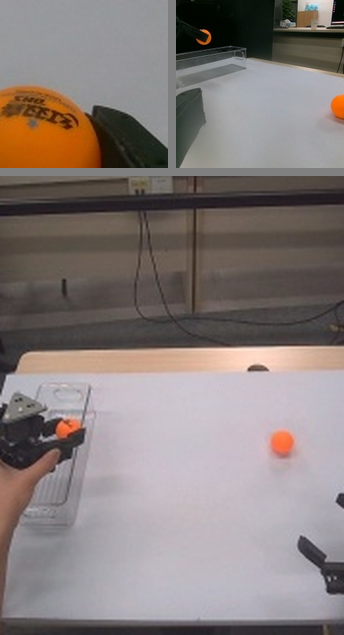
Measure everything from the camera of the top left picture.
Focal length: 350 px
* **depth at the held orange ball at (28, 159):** 0.072m
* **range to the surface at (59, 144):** 0.075m
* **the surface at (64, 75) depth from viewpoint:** 0.306m
